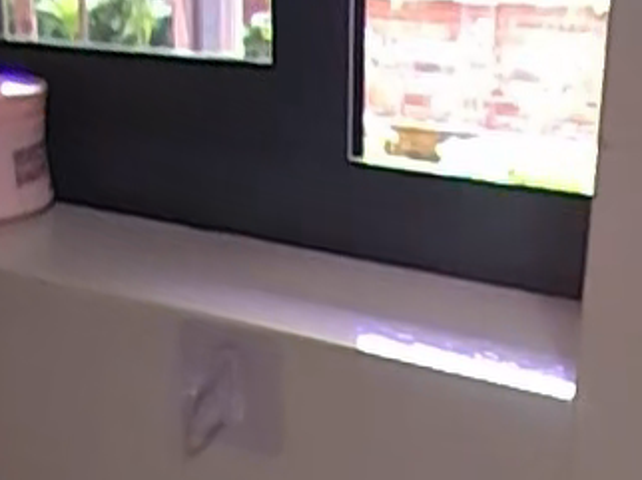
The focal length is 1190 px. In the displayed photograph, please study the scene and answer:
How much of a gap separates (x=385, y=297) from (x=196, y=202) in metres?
0.189

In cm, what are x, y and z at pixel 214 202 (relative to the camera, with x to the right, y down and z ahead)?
(-7.3, -2.6, 82.0)

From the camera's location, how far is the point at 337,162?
2.405ft

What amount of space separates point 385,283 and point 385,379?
13.2 cm

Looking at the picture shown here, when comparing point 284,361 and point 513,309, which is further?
point 513,309

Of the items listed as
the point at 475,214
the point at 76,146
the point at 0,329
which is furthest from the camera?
the point at 76,146

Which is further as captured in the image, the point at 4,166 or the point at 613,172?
the point at 4,166

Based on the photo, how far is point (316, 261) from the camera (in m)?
0.723

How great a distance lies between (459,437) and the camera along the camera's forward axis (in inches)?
22.75

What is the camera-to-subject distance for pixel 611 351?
2.109ft

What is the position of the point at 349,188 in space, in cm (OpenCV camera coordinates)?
(1.8, -3.2, 73.3)

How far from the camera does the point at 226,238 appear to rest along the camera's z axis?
0.755 meters

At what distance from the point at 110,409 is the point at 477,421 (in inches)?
9.49

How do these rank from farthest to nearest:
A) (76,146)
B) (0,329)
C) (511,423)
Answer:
(76,146), (0,329), (511,423)

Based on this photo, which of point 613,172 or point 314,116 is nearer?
point 613,172

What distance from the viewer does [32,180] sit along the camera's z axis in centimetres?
77.7

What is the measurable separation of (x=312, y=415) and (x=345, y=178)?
0.595 feet

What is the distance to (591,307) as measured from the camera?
635 mm

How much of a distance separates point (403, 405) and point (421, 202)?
14.8cm

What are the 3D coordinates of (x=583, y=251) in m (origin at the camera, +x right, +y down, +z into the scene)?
(0.134, 0.006, 0.613)

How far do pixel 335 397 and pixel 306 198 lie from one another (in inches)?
7.75

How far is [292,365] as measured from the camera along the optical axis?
59.4 cm

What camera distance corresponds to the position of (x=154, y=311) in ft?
2.100
